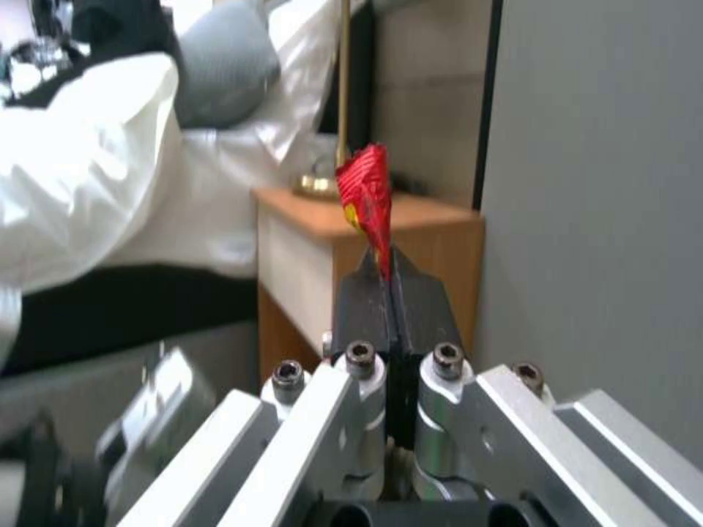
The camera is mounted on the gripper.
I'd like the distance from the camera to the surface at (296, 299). 0.635 m.
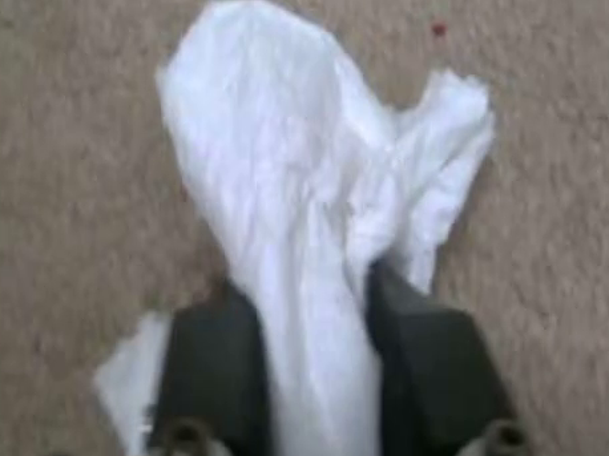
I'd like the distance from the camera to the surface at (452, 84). 0.134 m.
